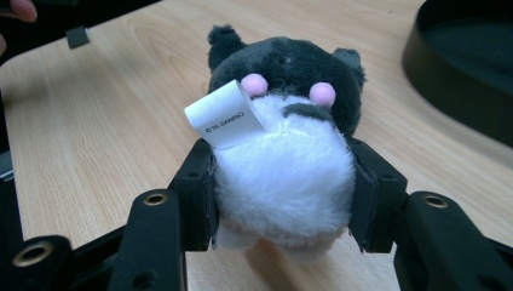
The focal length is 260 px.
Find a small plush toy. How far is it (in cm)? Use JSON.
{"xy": [286, 172], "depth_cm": 7.4}
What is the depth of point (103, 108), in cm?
20.3
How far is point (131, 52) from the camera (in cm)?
25.5
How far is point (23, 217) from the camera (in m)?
0.146
